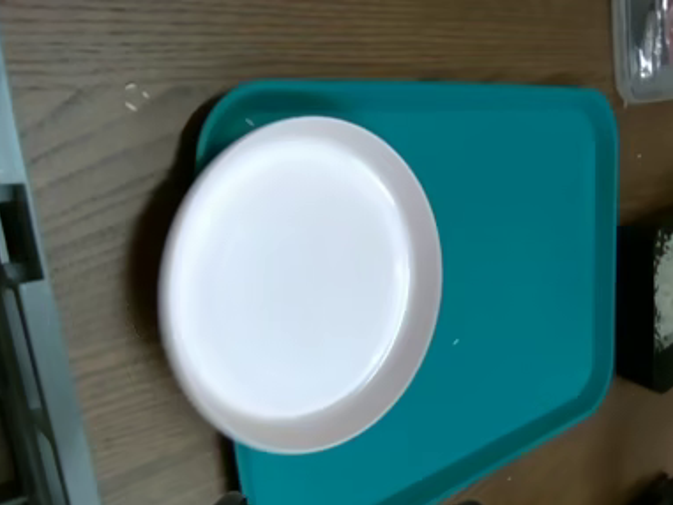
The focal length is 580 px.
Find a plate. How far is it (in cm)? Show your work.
Pixel: (302, 267)
Edge pixels: (300, 119), (300, 452)
Size in the image = 452 - 119 = 333 px
Actual size ~ 19.1 cm
Depth = focal length * actual size / size in the image = 580 * 19.1 / 333 = 33.3 cm
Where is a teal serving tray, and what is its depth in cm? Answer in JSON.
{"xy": [506, 149], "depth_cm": 45.3}
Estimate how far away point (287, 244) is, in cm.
32.6
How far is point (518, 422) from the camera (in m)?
0.518
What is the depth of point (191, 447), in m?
0.327
